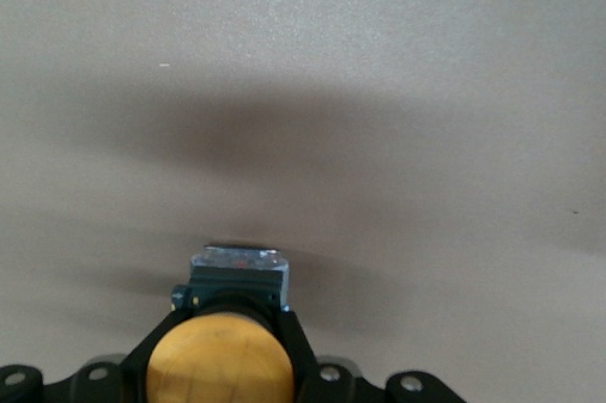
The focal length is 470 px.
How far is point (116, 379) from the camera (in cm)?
11.2
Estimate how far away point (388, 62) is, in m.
0.18
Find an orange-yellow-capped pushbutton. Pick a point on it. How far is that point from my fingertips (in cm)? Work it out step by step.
Where the fingertips would meet: at (234, 337), depth ≈ 16.4 cm
Orange-yellow-capped pushbutton: at (220, 377), depth ≈ 11.4 cm
Forward = object depth - fingertip depth = 11.4 - 16.4 = -5.0 cm
Right of the fingertips ≈ 0.0 cm
Down from the fingertips ≈ -0.8 cm
Straight-line distance = √(forward² + right² + down²) = √((-5.0)² + 0.0² + (-0.8)²) = 5.1 cm
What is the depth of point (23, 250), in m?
0.20
